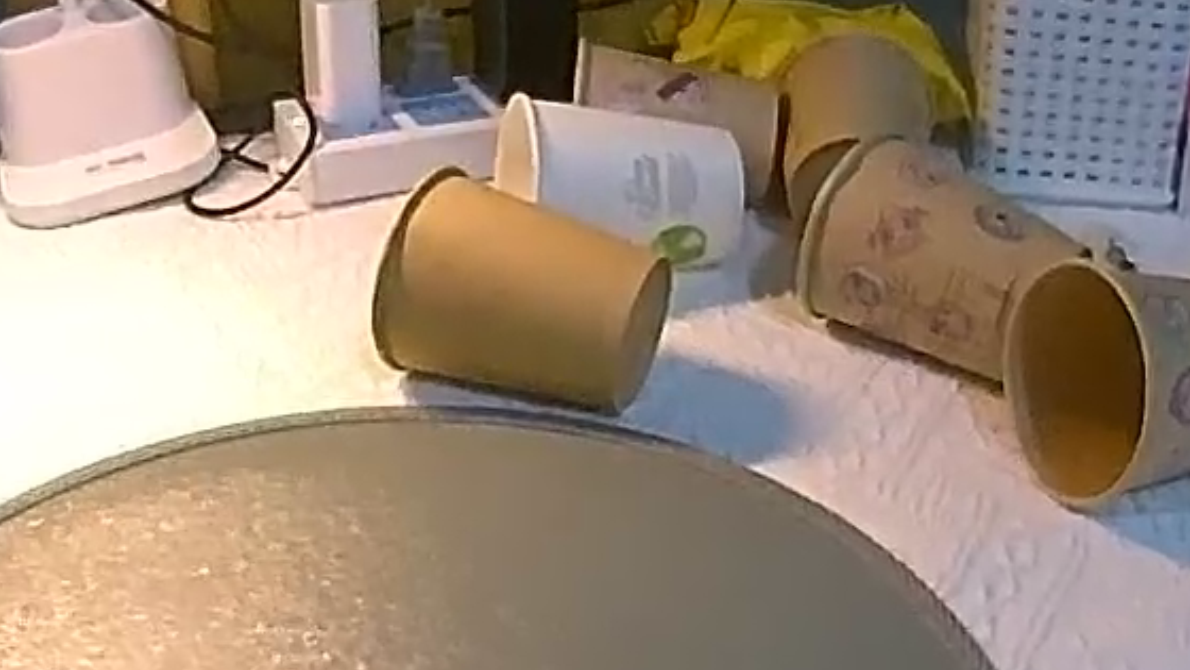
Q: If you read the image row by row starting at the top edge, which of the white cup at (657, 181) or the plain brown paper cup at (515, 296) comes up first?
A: the white cup
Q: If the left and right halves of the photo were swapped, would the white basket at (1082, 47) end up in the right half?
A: no
